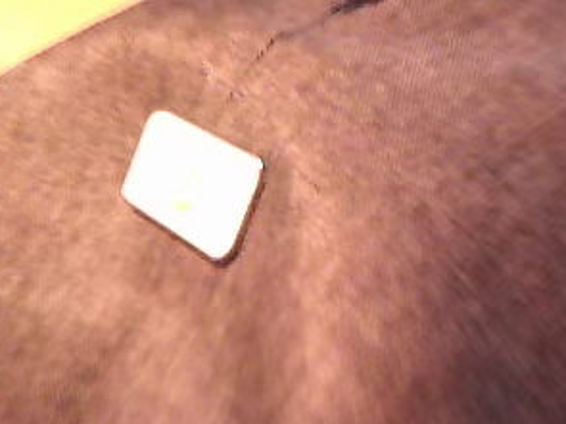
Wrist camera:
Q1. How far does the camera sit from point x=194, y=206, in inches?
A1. 9.5 in

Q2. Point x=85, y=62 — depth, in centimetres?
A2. 27.8 cm

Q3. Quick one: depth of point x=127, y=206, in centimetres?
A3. 25.6 cm

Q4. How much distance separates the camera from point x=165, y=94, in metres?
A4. 0.260 m

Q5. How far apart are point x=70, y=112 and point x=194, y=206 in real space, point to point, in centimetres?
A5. 6.0 cm

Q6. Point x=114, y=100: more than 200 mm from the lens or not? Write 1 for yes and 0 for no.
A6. 1

